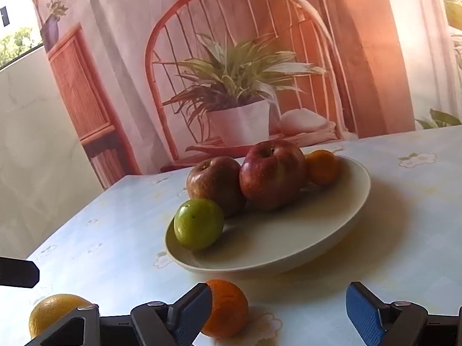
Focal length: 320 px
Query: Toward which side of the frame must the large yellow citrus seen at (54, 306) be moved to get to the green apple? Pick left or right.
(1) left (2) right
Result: (2) right
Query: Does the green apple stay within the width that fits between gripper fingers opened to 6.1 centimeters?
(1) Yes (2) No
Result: (1) Yes
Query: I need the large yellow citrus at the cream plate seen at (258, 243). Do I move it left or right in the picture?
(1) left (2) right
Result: (2) right
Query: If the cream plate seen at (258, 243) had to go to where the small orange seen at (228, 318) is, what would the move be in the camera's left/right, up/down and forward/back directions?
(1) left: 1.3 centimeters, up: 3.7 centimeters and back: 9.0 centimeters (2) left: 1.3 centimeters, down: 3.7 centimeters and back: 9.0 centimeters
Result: (2) left: 1.3 centimeters, down: 3.7 centimeters and back: 9.0 centimeters
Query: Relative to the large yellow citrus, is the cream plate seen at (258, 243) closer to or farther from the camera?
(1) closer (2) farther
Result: (2) farther
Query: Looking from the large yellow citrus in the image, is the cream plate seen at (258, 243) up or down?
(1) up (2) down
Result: (1) up
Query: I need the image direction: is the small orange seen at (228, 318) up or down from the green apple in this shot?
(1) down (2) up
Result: (1) down
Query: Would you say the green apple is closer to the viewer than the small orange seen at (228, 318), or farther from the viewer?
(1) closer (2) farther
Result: (2) farther
